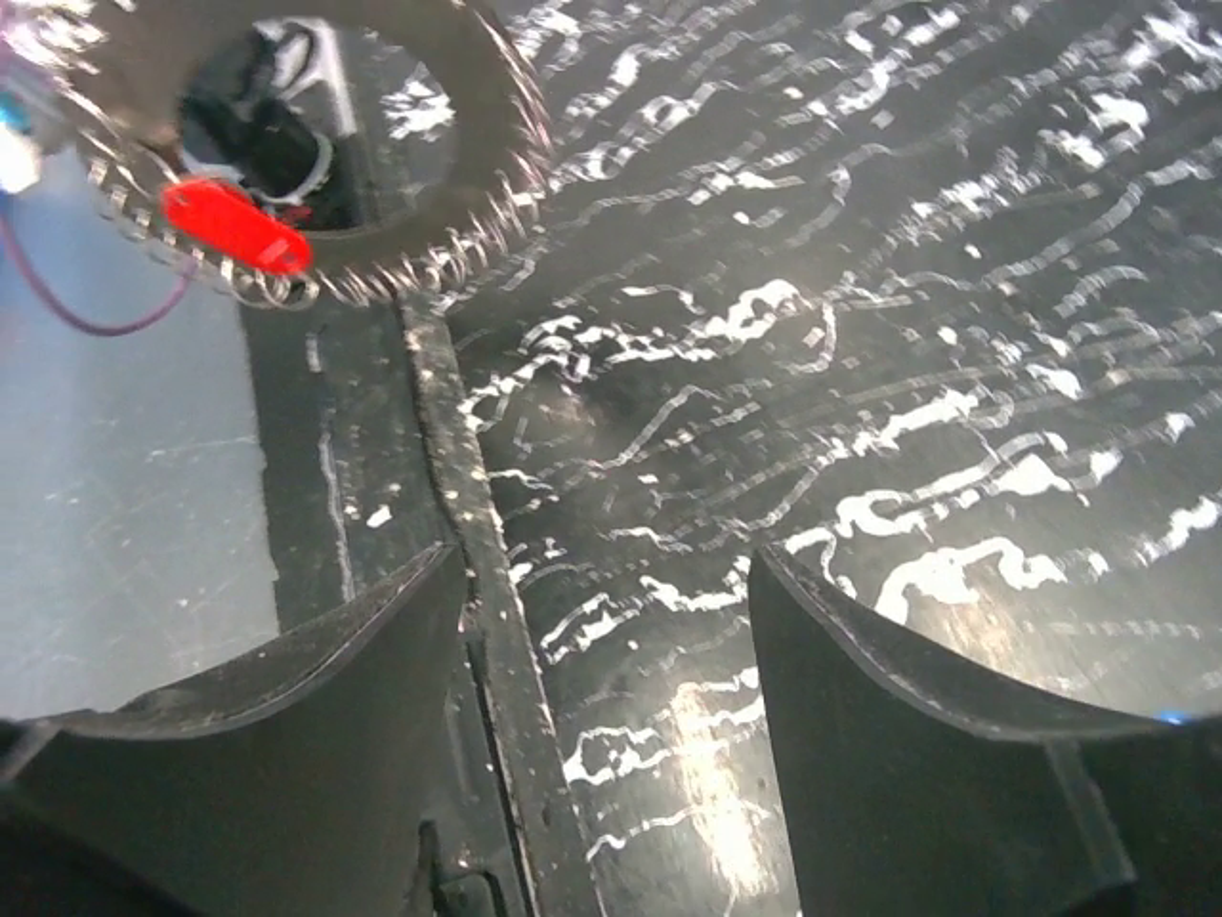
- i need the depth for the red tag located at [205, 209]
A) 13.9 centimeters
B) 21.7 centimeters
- B
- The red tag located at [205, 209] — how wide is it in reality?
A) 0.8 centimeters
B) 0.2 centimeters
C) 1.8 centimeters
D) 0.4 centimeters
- C
